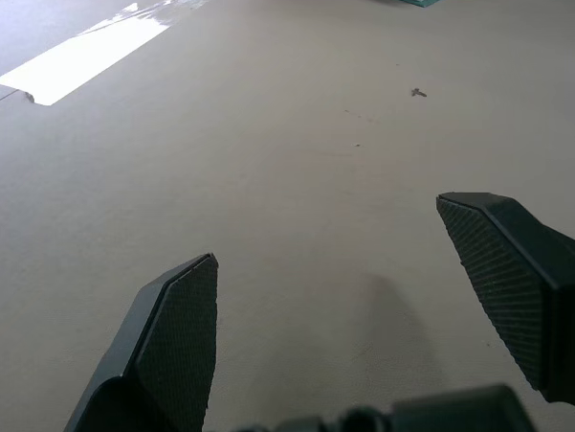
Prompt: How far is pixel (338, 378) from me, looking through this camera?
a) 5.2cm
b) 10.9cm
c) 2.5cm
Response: b

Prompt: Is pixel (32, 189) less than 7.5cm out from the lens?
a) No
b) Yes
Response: a

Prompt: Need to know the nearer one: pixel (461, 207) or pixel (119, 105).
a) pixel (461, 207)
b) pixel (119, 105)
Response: a

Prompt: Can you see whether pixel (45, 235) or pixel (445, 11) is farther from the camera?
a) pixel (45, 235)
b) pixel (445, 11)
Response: b

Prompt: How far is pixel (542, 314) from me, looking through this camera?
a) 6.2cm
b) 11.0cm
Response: a

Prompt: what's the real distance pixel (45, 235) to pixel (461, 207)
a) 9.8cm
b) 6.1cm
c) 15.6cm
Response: c

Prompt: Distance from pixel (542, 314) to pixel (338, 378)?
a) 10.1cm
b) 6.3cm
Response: b

